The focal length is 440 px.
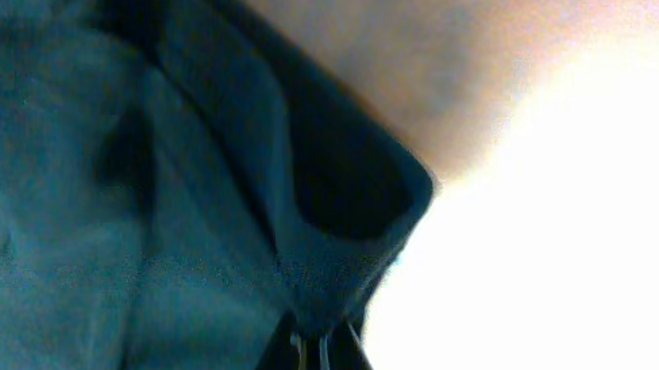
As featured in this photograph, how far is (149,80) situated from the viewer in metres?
0.122

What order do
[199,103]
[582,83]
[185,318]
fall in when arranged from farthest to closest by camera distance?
[185,318] > [199,103] > [582,83]

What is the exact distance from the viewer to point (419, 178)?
0.114 meters

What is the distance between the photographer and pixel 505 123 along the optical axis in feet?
0.342

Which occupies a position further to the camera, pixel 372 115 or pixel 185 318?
pixel 185 318

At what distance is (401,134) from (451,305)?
52 millimetres

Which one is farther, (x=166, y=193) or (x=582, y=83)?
(x=166, y=193)

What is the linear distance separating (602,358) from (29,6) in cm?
19.0

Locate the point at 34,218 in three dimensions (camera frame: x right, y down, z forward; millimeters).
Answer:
(-103, 12, 148)

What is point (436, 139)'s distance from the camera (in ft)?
0.361

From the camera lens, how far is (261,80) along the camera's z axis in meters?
0.112

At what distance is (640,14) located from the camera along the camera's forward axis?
90 millimetres

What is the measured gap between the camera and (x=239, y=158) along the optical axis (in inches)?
4.78

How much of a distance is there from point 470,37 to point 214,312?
0.107 meters

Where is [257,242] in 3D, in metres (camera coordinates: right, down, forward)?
(-0.021, 0.016, 0.126)

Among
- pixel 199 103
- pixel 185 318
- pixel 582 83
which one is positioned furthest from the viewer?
pixel 185 318

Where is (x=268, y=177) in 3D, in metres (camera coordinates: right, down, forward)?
(-0.017, -0.002, 0.119)

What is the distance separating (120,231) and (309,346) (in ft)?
0.292

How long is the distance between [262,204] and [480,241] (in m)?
0.059

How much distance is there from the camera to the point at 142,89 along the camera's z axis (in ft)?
0.404

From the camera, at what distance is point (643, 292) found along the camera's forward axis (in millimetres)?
110
